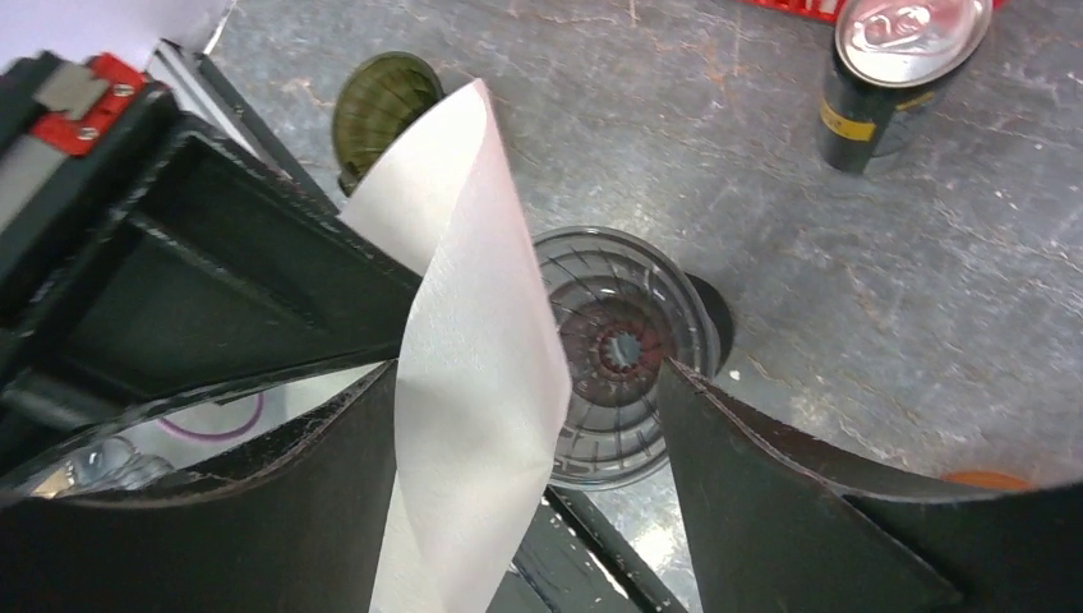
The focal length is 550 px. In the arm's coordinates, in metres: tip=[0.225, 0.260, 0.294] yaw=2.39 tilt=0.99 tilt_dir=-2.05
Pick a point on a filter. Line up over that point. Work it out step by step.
Filter: at (634, 319)
Where the gripper would land: (531, 372)
Offset right in the picture ~ -0.001 m
Offset up in the picture ~ 0.017 m
Picture right, in the arm's axes = (cos(yaw), sin(yaw)) = (cos(2.39), sin(2.39)) = (-0.731, 0.683)
Picture up, in the arm's axes = (-sin(yaw), cos(yaw)) = (-0.683, -0.731)
Move = offset right * picture right + offset up * picture up = -0.001 * (-0.731, 0.683) + 0.017 * (-0.683, -0.731) = (-0.011, -0.013) m
Goal = tip + move = (0.225, 0.260) + (-0.011, -0.013) = (0.214, 0.247) m
Distance to move = sqrt((-0.011)**2 + (-0.013)**2) = 0.017 m
Lined up to begin with (within 0.02 m)? 0.017 < 0.02, so yes
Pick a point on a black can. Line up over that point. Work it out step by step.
Black can: at (885, 90)
Where the gripper would land: (531, 372)
Offset right in the picture ~ 0.110 m
Offset up in the picture ~ 0.114 m
Picture right, in the arm's axes = (cos(yaw), sin(yaw)) = (cos(2.39), sin(2.39)) = (-0.731, 0.683)
Picture up, in the arm's axes = (-sin(yaw), cos(yaw)) = (-0.683, -0.731)
Move = offset right * picture right + offset up * picture up = 0.110 * (-0.731, 0.683) + 0.114 * (-0.683, -0.731) = (-0.158, -0.008) m
Goal = tip + move = (0.225, 0.260) + (-0.158, -0.008) = (0.067, 0.252) m
Distance to move = sqrt((-0.158)**2 + (-0.008)**2) = 0.158 m
Lined up to begin with (within 0.02 m)? 0.158 >= 0.02, so no
